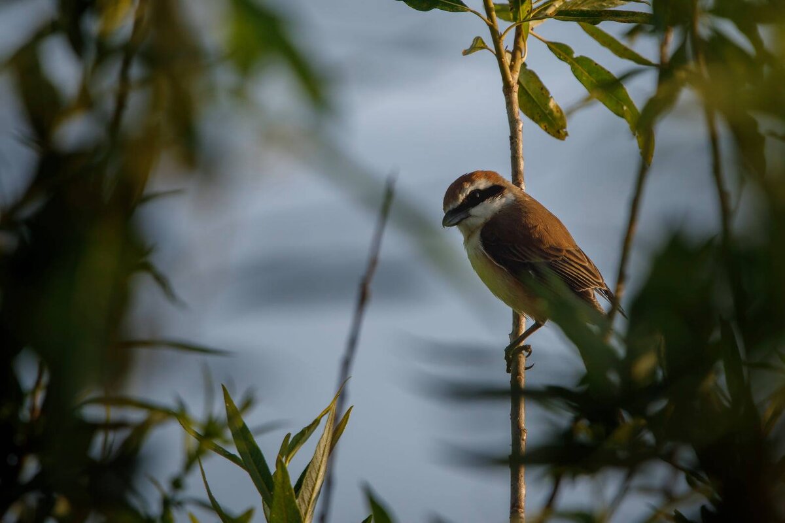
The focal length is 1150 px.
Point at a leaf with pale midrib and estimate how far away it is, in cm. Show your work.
Position in the image: (613, 44)
Edge pixels: (578, 23), (655, 66)
Apparent size = sqrt((655 - 578)**2 + (66 - 23)**2) = 88 px
Real size ~ 4.7 cm
Distance from the camera = focal length * real size / apparent size = 1150 * 4.7 / 88 = 61.4 cm
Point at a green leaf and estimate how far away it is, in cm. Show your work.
Position in the image: (605, 91)
Edge pixels: (557, 42), (652, 154)
Apparent size = sqrt((652 - 557)**2 + (154 - 42)**2) = 147 px
Real size ~ 7.9 cm
Distance from the camera = focal length * real size / apparent size = 1150 * 7.9 / 147 = 61.8 cm
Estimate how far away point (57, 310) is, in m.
0.461
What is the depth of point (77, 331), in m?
0.457
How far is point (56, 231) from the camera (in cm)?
46.7
